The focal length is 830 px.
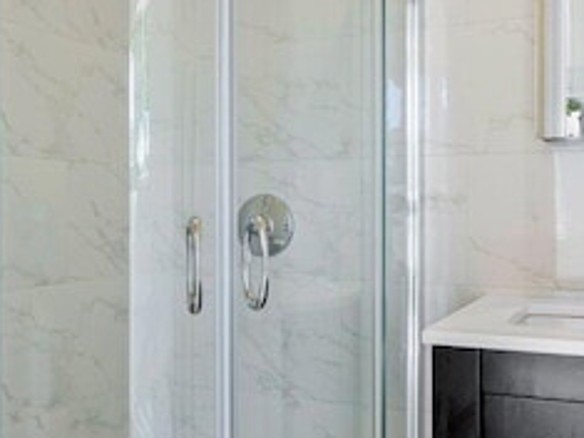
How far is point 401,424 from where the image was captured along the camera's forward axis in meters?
1.98

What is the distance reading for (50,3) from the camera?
1.61m

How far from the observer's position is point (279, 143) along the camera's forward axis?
5.50 feet

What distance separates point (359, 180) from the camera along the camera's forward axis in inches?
71.0

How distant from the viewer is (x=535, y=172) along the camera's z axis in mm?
1898

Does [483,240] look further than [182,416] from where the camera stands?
Yes

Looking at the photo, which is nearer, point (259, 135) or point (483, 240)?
point (259, 135)

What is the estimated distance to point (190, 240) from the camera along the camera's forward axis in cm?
154

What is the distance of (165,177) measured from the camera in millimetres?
1553

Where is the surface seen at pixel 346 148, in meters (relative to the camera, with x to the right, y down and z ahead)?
(0.11, -0.15, 1.79)

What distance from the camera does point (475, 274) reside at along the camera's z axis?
6.36ft

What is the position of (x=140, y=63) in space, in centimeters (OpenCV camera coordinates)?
(-29, -29, 158)

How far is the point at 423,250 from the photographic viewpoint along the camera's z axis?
199 centimetres

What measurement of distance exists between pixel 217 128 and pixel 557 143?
79 cm

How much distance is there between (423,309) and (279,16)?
77cm

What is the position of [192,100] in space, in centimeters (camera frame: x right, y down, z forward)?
(-19, -22, 155)

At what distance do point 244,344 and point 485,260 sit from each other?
0.66 m

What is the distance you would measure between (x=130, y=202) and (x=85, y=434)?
47 cm

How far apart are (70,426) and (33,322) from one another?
8.7 inches

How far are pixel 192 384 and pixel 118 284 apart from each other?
0.24 m

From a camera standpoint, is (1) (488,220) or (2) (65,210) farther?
(1) (488,220)
